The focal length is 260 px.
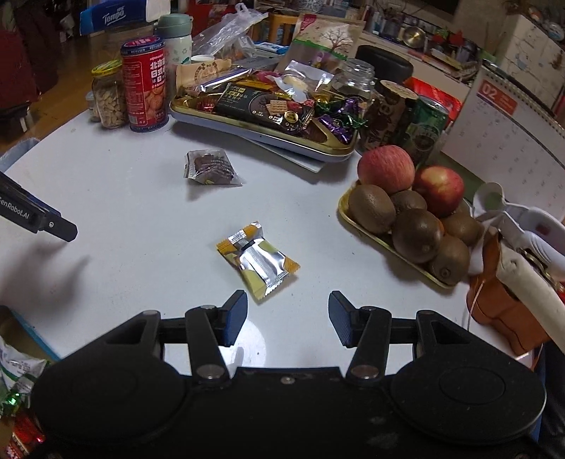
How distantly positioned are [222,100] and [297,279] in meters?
0.274

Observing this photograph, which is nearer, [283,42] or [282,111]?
[282,111]

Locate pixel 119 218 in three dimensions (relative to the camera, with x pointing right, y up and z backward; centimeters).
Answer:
(-20.6, 1.6, -27.3)

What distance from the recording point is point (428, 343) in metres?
0.067

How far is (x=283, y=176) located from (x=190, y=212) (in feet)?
0.458

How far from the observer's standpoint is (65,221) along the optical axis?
18.2 centimetres

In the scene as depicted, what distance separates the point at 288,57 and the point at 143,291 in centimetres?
56.4

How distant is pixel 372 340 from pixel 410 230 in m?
0.222

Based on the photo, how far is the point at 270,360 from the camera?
0.697ft

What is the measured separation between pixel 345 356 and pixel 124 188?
33.5 cm

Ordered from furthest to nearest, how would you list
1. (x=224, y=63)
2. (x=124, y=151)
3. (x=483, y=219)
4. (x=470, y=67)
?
(x=470, y=67), (x=224, y=63), (x=124, y=151), (x=483, y=219)

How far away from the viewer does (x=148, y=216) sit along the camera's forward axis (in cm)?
28.3

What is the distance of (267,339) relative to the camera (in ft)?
0.735

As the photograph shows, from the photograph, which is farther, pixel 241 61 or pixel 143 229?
pixel 241 61

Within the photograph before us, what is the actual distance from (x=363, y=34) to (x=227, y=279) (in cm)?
232.3

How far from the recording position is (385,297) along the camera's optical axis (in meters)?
0.272

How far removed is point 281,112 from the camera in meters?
0.337

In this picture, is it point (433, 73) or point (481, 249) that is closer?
point (481, 249)

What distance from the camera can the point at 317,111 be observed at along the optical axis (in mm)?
381

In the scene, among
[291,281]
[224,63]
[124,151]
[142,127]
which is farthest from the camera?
[224,63]

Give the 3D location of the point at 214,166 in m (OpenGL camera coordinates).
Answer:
(-0.091, 0.079, -0.305)

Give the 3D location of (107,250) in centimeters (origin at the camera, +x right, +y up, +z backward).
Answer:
(-20.4, -2.1, -24.4)

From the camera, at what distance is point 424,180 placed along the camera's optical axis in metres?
0.322
